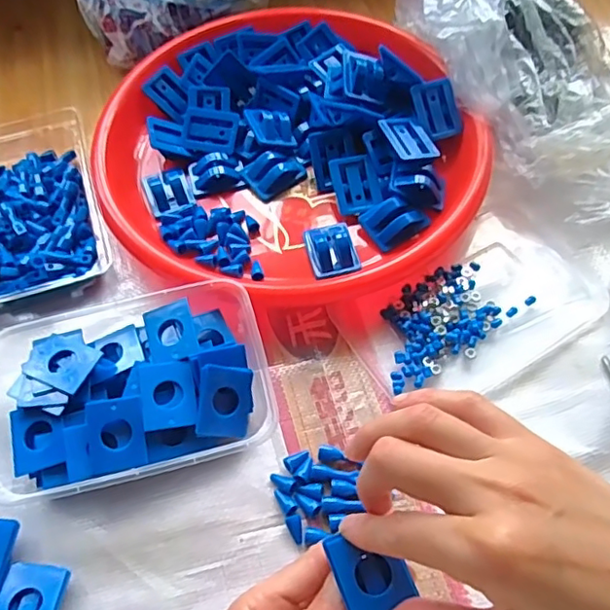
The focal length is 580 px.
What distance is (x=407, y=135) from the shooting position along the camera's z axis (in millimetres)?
445

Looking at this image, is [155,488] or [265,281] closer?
[155,488]

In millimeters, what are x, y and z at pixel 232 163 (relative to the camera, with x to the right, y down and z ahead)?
(-59, -114, 467)

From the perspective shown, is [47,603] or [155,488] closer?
[47,603]

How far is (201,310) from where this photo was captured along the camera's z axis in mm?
380

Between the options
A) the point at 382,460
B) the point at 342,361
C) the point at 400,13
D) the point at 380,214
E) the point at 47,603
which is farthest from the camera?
the point at 400,13

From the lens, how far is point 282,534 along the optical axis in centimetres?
32.8

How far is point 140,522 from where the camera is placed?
33.6 cm

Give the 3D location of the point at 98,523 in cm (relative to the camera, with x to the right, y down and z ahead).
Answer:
(-12.2, 12.9, 33.5)

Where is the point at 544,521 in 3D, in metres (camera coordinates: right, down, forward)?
(0.086, 0.078, 0.208)

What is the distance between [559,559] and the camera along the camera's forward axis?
20.1 cm

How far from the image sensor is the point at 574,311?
397 mm

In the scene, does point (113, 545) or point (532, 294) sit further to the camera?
point (532, 294)

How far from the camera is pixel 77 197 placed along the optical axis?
441 millimetres

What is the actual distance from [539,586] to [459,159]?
12.76 inches

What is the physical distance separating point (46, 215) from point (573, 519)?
1.293ft

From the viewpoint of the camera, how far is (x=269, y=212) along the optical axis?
447 millimetres

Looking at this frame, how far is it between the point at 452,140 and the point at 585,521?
331mm

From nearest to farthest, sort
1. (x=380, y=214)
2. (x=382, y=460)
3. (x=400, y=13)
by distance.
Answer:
1. (x=382, y=460)
2. (x=380, y=214)
3. (x=400, y=13)

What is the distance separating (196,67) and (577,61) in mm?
308

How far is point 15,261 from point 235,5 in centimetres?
32.6

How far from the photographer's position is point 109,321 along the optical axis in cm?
40.4

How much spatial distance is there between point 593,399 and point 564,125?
19.6 centimetres
